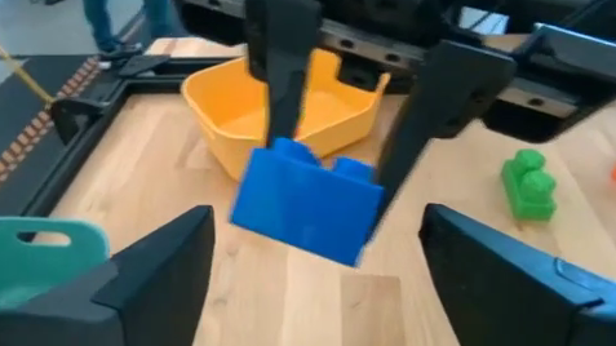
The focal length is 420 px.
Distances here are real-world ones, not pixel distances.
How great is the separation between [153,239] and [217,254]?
11.94 inches

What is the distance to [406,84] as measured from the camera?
56.6 cm

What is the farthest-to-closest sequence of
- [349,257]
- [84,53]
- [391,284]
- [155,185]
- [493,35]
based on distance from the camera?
[84,53], [493,35], [155,185], [391,284], [349,257]

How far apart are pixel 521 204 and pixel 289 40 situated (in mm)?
323

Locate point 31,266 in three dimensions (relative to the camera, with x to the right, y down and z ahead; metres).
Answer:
(-0.224, 0.076, 0.325)

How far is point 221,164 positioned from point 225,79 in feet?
0.33

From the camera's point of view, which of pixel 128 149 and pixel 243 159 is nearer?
pixel 243 159

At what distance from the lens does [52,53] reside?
2.51m

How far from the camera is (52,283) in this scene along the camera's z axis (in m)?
0.34

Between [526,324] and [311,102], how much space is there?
1.595 ft

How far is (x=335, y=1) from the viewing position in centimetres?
16.5

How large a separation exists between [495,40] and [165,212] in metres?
0.55

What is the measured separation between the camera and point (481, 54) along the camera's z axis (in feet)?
0.47

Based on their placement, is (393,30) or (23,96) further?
(23,96)

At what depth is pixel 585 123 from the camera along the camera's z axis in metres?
0.51

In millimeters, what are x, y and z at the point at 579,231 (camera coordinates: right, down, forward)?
(241, 52, 391)

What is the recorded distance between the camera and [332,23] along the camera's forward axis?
0.17 meters

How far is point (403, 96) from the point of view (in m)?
0.56

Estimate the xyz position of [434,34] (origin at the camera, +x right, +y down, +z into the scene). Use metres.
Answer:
(0.049, -0.054, 0.164)

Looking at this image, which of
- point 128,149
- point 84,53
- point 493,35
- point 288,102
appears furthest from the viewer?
point 84,53

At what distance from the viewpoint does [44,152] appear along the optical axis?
5.840 feet

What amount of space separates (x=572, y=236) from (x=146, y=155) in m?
0.44

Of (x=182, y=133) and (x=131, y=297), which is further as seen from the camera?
(x=182, y=133)
